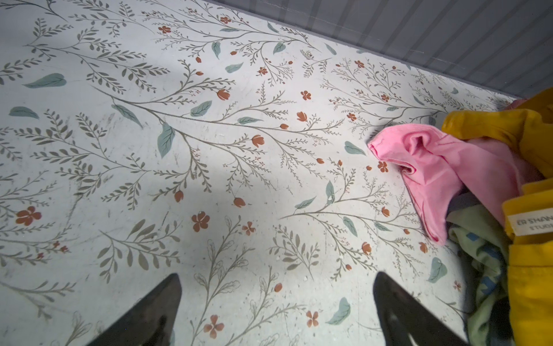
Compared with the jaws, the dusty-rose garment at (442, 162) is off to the right.
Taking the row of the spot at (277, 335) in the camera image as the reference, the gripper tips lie above it.
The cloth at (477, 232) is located 23.0 cm from the end effector's fingertips.
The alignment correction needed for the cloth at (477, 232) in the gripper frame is 20.6 cm to the right and 5.2 cm down.
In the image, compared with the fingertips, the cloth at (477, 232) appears higher.
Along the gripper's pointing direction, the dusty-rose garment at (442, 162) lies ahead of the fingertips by 15.6 cm.
